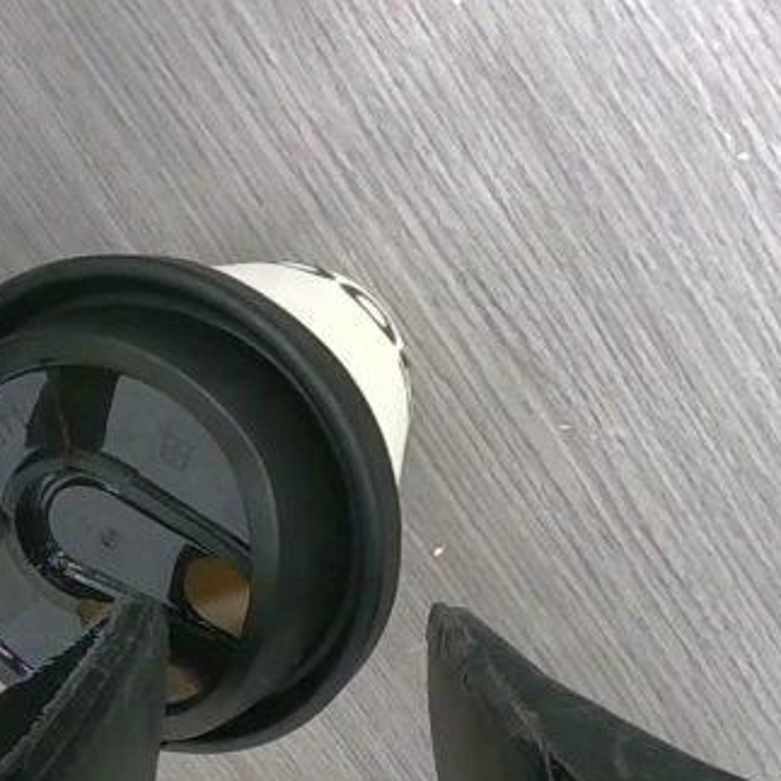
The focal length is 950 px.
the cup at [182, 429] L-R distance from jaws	0.6 in left
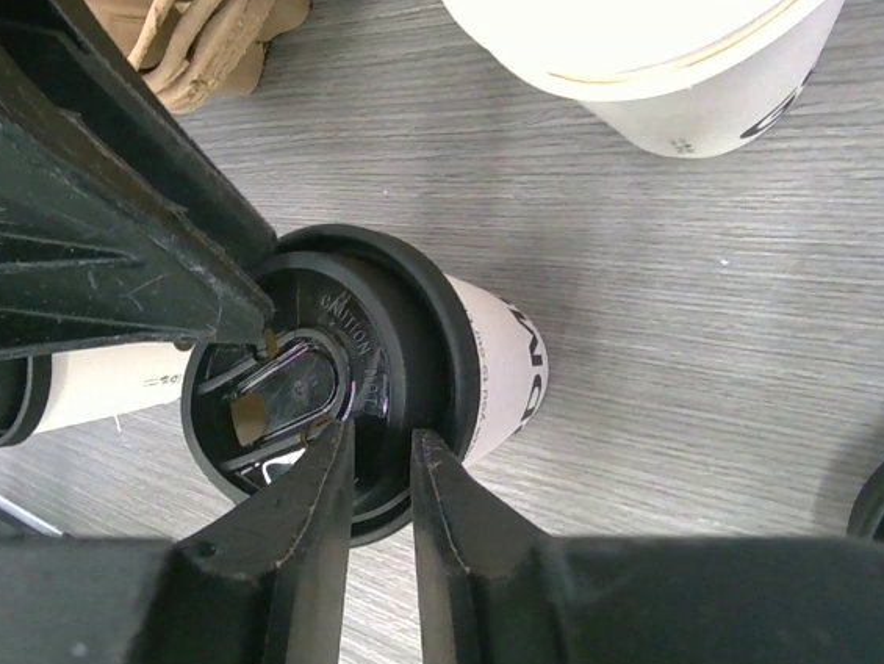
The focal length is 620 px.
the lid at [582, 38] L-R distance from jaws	1.5 in right
